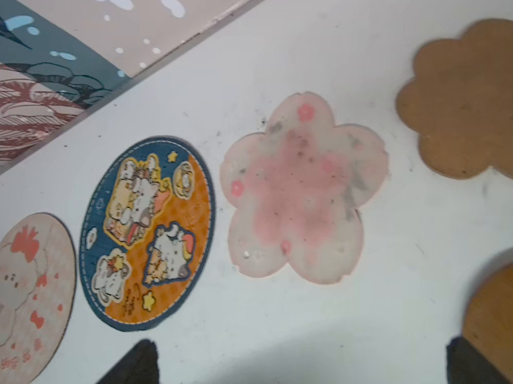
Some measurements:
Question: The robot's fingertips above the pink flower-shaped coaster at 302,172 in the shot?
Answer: no

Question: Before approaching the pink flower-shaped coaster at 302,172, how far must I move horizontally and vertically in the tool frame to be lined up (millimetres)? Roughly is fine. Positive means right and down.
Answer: [-1, 54]

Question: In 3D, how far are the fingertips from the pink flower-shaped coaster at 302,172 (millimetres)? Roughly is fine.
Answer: 207

